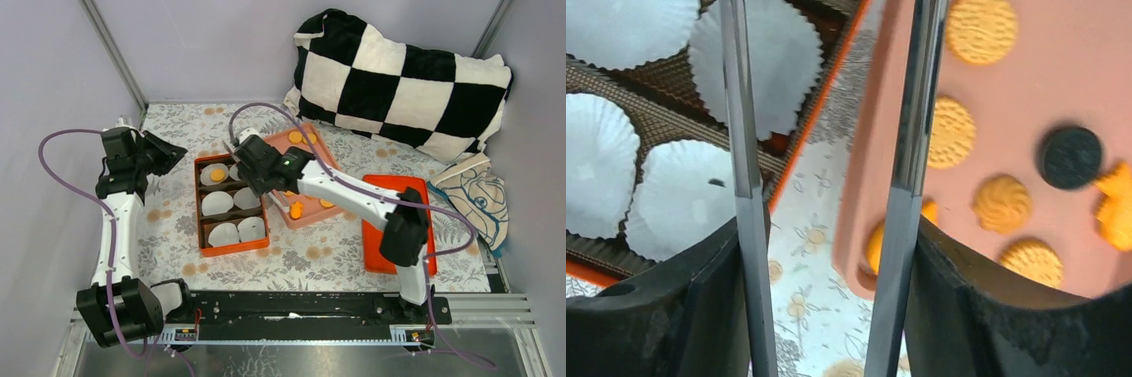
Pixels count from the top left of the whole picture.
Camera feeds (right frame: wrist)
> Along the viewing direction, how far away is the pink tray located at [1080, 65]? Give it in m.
0.301 meters.
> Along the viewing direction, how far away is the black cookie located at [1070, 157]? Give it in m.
0.299 meters.
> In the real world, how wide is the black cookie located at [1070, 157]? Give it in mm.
45 millimeters.
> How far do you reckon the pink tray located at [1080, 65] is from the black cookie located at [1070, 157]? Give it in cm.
6.6 centimeters.
